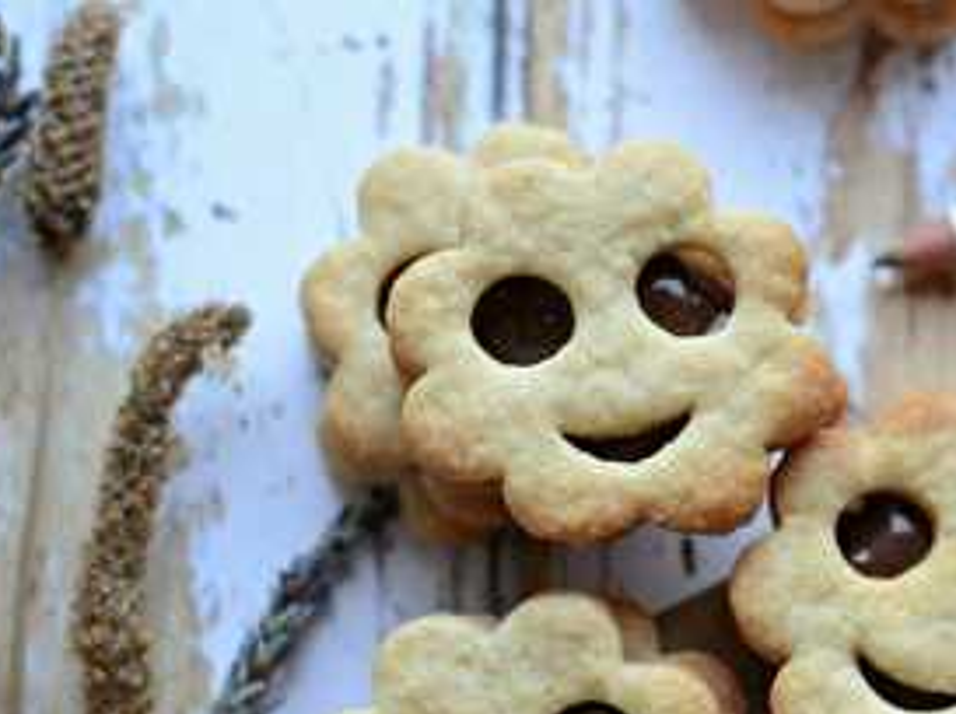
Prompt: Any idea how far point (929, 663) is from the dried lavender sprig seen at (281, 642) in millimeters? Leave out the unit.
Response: 75

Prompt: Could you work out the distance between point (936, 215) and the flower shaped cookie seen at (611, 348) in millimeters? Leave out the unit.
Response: 53

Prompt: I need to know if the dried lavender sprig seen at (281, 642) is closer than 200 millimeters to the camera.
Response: no

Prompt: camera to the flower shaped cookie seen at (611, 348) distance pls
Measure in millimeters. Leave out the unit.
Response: 441

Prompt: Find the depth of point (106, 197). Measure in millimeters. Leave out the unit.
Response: 470

